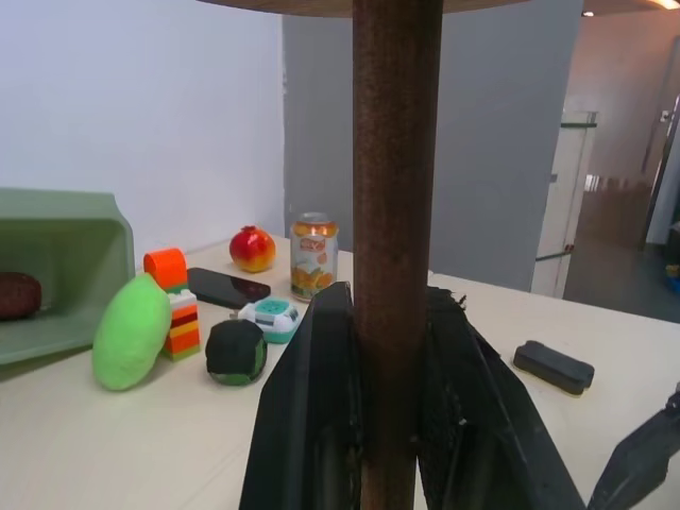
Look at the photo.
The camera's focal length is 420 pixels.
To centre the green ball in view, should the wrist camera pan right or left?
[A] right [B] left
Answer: B
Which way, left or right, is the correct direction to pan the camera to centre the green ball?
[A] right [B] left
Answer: B
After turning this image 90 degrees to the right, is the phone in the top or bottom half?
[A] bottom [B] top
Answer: B
